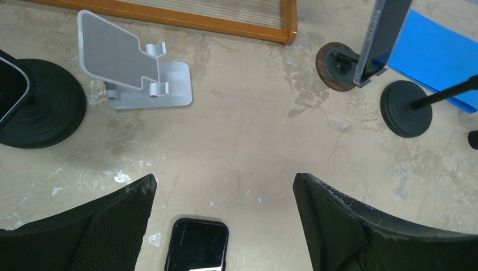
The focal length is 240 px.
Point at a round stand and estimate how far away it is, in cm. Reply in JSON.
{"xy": [45, 121], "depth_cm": 28.7}
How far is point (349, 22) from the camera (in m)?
0.47
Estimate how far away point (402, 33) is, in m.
0.49
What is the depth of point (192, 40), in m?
0.37
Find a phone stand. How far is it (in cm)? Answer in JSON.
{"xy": [146, 83], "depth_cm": 28.1}
